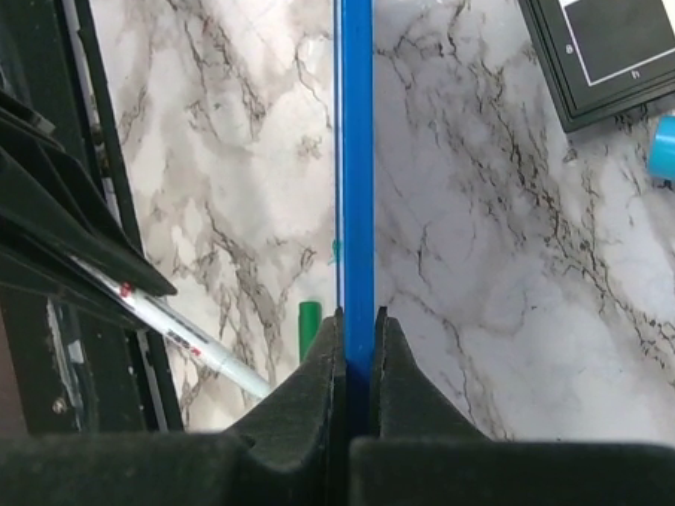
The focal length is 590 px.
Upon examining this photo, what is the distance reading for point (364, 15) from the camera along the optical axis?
0.102m

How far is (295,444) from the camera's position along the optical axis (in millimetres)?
74

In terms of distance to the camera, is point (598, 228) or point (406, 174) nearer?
point (598, 228)

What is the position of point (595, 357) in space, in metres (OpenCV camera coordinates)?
(0.119, 0.048, 0.259)

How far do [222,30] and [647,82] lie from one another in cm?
24.3

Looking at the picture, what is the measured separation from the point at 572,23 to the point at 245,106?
191mm

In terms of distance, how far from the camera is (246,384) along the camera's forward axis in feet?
0.775

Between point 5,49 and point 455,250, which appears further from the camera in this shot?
point 5,49

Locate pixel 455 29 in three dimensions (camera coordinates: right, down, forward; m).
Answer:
(0.058, -0.111, 0.285)

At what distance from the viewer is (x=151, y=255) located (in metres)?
0.397

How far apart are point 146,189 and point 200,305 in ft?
0.283

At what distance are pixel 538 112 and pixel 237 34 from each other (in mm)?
186

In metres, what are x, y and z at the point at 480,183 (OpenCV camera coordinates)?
(0.070, -0.034, 0.282)

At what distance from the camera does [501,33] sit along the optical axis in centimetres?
27.3

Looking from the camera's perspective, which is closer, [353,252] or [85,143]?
[353,252]

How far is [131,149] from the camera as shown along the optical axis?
0.401 metres

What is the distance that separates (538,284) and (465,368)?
57 millimetres

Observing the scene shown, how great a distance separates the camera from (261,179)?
348mm

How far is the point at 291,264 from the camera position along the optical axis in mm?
341

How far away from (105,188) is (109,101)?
59 millimetres

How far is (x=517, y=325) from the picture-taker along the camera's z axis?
277 mm

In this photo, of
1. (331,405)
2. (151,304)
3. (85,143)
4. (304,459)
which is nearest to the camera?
(304,459)

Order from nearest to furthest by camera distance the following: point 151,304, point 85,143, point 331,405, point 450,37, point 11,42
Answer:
point 331,405 → point 151,304 → point 450,37 → point 85,143 → point 11,42
